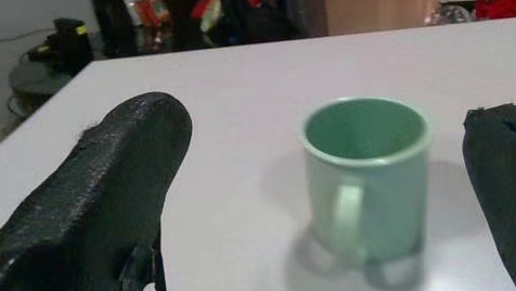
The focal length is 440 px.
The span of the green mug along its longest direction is 10.7 centimeters.
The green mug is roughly 7.3 centimeters across.
